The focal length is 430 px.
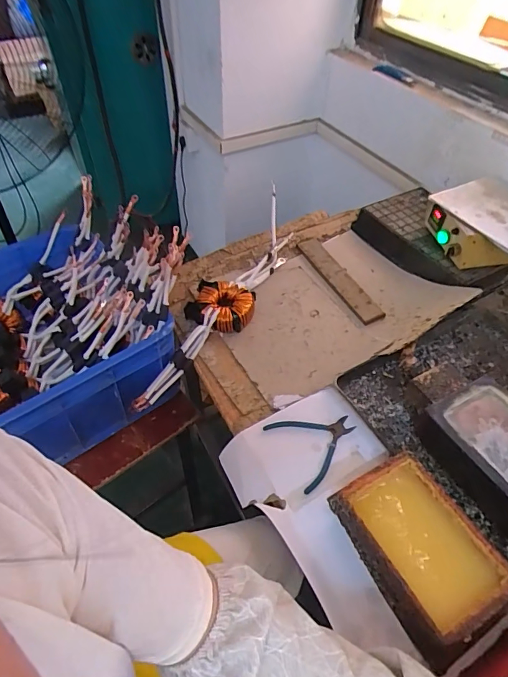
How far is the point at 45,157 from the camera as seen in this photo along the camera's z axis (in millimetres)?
1448

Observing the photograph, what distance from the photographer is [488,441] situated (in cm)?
61.4

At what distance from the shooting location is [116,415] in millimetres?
803

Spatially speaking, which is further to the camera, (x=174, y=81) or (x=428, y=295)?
(x=174, y=81)

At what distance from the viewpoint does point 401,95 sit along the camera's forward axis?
128.2 cm

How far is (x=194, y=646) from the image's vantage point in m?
0.316

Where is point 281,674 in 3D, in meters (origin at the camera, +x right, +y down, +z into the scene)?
(0.022, 0.265, 0.335)

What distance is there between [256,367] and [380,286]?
36.5 cm

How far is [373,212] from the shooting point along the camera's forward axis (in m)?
1.079

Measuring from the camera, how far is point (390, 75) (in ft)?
4.101

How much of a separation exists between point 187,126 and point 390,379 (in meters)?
1.242

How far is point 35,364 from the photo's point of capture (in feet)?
2.670

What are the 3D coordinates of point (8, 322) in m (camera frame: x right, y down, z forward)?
(-0.519, -0.034, 0.899)

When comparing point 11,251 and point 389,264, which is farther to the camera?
point 389,264

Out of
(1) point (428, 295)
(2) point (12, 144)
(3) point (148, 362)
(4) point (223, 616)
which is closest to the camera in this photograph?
(4) point (223, 616)

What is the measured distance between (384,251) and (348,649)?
875mm

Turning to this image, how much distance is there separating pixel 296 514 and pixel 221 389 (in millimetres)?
269

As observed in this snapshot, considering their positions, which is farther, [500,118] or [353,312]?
[500,118]

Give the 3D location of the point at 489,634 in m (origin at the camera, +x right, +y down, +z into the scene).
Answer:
(0.288, 0.362, 0.520)

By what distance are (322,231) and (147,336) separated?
1.925ft

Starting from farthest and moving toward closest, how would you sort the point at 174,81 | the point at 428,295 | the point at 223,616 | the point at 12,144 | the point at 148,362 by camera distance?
the point at 174,81 > the point at 12,144 > the point at 428,295 > the point at 148,362 > the point at 223,616

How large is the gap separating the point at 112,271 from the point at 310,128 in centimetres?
100.5

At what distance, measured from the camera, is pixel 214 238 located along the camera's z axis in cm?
180.6
